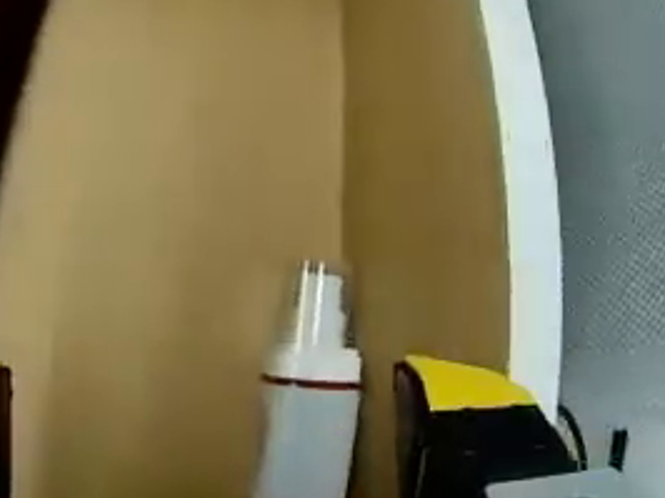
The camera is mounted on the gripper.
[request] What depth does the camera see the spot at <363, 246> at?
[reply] 18.6 cm
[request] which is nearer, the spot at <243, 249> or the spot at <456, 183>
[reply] the spot at <456, 183>
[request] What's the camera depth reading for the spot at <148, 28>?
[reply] 18.1 cm
